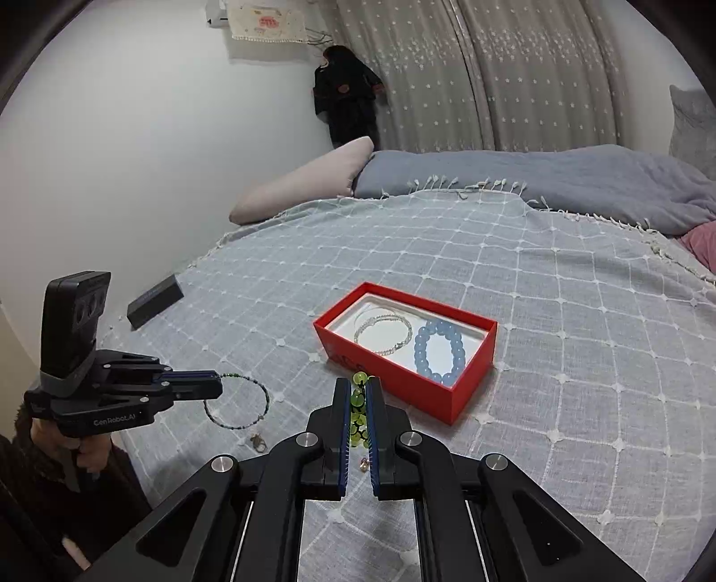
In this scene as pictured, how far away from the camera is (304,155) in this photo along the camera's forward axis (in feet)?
6.417

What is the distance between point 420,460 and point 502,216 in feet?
2.239

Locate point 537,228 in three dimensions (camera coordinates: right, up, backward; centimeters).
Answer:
(39.2, 19.2, -49.2)

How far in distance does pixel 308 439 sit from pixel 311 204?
3.178 ft

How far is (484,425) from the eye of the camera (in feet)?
0.713

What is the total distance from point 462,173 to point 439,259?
46.2cm

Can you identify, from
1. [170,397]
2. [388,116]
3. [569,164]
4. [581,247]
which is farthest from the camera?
[388,116]

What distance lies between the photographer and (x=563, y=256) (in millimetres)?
370

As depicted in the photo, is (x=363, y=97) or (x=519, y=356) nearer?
(x=519, y=356)

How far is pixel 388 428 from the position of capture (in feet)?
0.280

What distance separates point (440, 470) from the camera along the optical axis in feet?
0.208

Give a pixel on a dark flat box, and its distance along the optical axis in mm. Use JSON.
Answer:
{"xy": [155, 301], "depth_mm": 605}

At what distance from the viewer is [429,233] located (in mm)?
570

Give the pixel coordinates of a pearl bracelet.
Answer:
(384,333)

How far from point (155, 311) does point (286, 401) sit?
57.9 centimetres

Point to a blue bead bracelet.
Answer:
(437, 350)

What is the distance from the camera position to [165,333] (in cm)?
51.3

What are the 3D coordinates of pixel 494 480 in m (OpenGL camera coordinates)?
(0.036, -0.044, -0.058)

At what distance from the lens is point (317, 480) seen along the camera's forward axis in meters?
0.066

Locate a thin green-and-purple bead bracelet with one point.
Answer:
(237, 403)

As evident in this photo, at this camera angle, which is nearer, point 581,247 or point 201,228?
point 581,247
